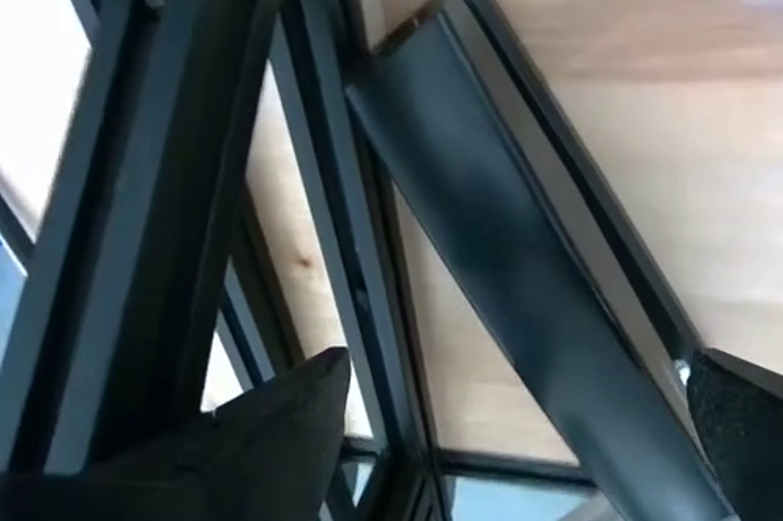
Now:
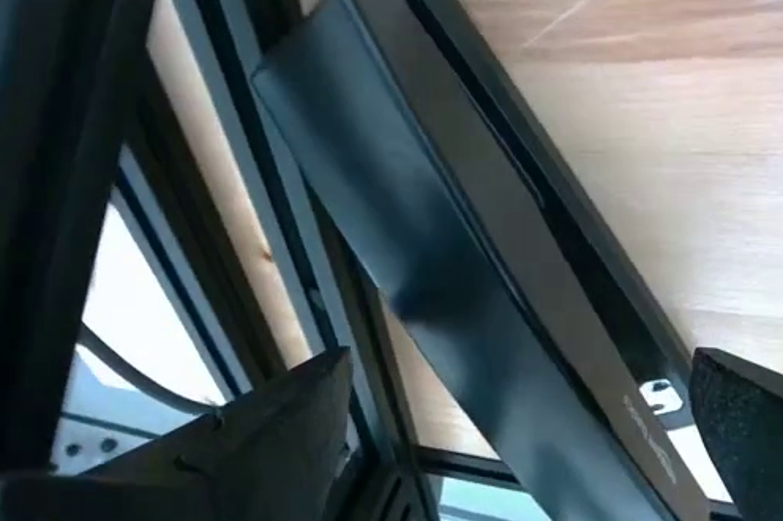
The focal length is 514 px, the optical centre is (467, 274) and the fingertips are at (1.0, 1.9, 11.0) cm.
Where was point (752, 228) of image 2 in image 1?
[755, 223]
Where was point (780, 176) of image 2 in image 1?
[780, 179]
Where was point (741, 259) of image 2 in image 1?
[745, 251]
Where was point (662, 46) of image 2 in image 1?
[685, 67]
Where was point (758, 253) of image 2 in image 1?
[760, 245]
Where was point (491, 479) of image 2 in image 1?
[505, 475]
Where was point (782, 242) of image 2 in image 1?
[781, 235]
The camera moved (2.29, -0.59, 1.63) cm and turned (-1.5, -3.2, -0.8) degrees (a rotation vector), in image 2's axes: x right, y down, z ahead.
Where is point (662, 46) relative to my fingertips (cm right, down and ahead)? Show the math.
Same point in image 1: (685, 67)
Lens distortion: small
Corrected for the turn = (685, 67) rotated by (1.5, 3.2, 0.8) degrees = (726, 49)
Shift in x = 726 - 662 = 64 px
Pixels from centre = 726 - 467 = 259 px
Depth = (focal length × move right - pixels from centre × move ahead) / shift = (514 × 2.29 - 259 × 1.63) / 64 = (1177.06 - 422.17) / 64 = 754.89 / 64 = 11.8 cm
Right of the camera = (x - centre x) × depth / focal length = (662 - 467) × 11.8 / 514 = 4.5 cm
Down from the camera = (y - centre y) × depth / focal length = (46 - 274) × 11.8 / 514 = -5.2 cm
From the fingertips = (right, down, depth) - fingertips = (4.5, -5.2, 11.8) - (1.0, 1.9, 11.0) = (3.5, -7.1, 0.8) cm
If I closed now, would that point be between the fingertips? no
